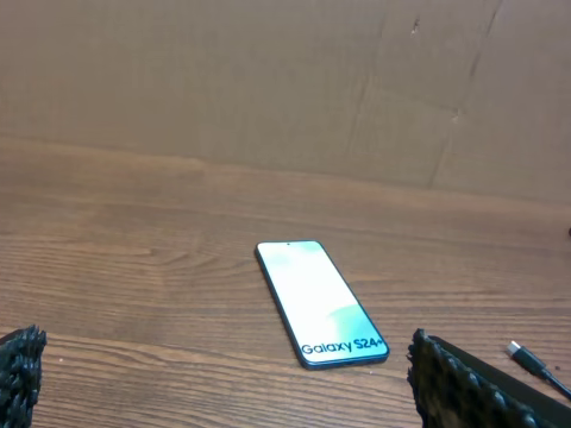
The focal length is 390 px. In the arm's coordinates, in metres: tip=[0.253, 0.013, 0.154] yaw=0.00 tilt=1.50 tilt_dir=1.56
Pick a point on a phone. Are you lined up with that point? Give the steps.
Phone: pixel (333, 333)
Going straight down, the gripper lands: below the image
Error right in the image ≈ 0.105 m
Error up in the image ≈ 0.160 m
Image right, in the arm's axes = (cos(yaw), sin(yaw)) = (cos(0.00), sin(0.00)) = (1.000, 0.000)
Image up, in the arm's axes = (-sin(yaw), cos(yaw)) = (0.000, 1.000)
Move = error right × image right + error up × image up = 0.105 × (1.000, 0.000) + 0.160 × (0.000, 1.000) = (0.105, 0.160) m
Target = tip + move = (0.253, 0.013) + (0.105, 0.160) = (0.358, 0.173) m
Length of the move = √(0.105² + 0.160²) = 0.191 m
Lined up (within 0.02 m)? 0.191 ≥ 0.02, so no
